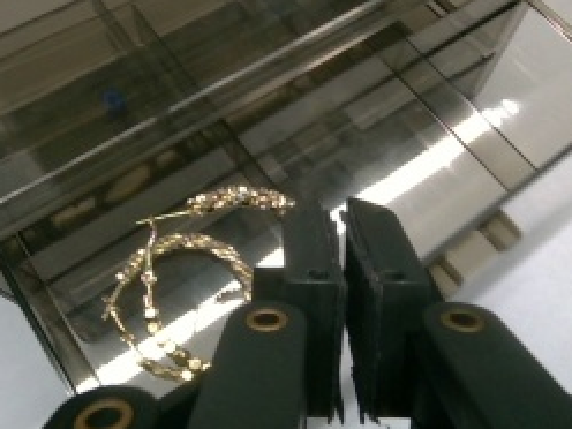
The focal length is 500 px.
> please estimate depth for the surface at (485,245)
5.9 in
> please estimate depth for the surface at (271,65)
5.9 in
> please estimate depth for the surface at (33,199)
5.0 in
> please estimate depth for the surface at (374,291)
3.0 in
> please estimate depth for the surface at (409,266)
3.2 in
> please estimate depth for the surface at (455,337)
2.7 in
